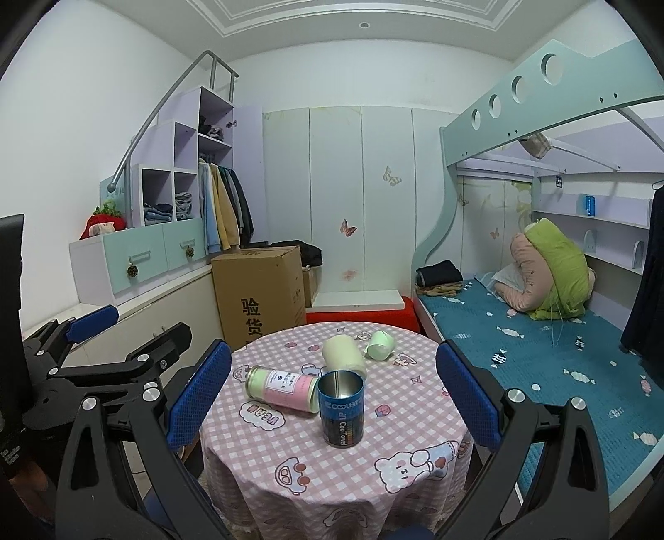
The teal mattress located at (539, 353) — depth?
[a] 831 millimetres
[b] 1779 millimetres
[c] 3806 millimetres
[a]
How far into the scene is the small green cup located at (380, 344), counting from the camera?
[a] 902 millimetres
[b] 547 millimetres
[b]
Could you tell me the width of the small green cup located at (380, 344)?
[a] 61 millimetres
[b] 106 millimetres
[a]
I'd like to know the distance between the cardboard box located at (259, 293) and the pink-and-green can located at (284, 387).
[a] 1860 millimetres
[b] 3611 millimetres
[c] 958 millimetres
[c]
